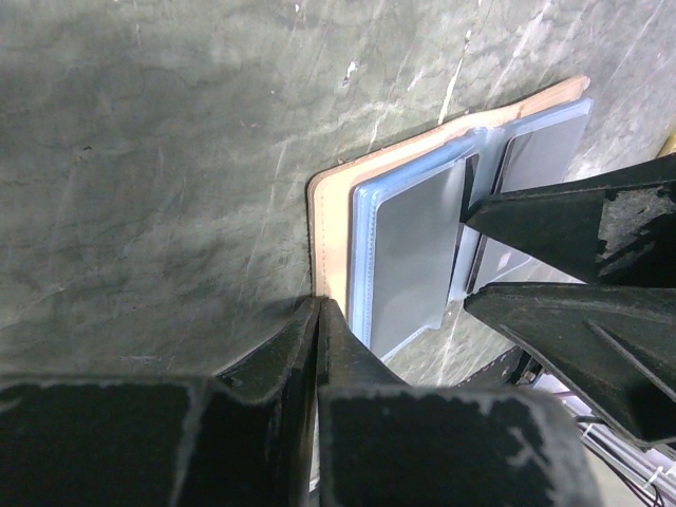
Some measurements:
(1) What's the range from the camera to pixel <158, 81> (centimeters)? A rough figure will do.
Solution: About 8 centimeters.
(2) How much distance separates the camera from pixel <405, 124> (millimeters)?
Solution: About 136 millimeters.
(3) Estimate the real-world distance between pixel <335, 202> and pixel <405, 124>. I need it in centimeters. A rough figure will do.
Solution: About 4 centimeters.
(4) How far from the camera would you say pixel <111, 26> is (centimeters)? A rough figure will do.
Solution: About 7 centimeters.
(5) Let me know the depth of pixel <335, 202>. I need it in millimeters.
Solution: About 128 millimeters.
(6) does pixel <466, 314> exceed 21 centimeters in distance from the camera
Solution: Yes.
